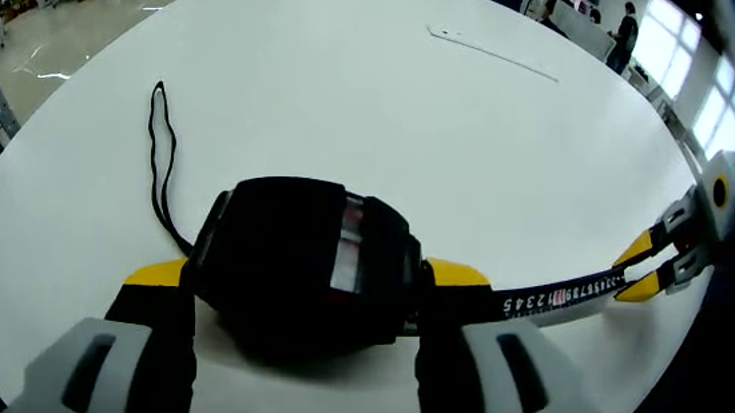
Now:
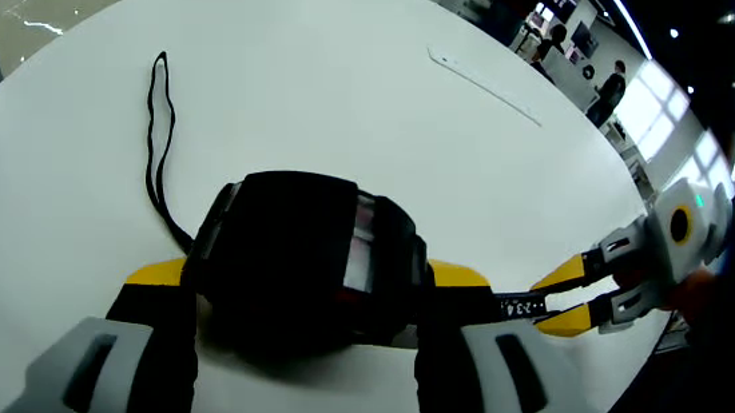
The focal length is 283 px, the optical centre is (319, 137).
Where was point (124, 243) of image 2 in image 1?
[138, 261]
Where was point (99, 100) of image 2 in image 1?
[106, 136]
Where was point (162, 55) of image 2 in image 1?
[159, 84]
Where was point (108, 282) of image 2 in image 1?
hidden
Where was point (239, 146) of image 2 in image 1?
[239, 155]
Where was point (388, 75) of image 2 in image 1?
[387, 60]
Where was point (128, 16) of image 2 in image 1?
[125, 53]
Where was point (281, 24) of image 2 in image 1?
[273, 31]
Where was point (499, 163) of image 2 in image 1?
[517, 129]
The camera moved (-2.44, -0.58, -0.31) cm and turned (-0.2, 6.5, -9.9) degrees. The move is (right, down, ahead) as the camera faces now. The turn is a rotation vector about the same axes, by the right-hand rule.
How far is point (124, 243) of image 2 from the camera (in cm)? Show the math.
In image 1: (138, 261)
Lens distortion: too large to triangulate
Depth by eye ≈ 11.7 cm
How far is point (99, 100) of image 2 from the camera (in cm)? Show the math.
In image 1: (106, 136)
Lens distortion: too large to triangulate
Depth by eye ≈ 16.9 cm
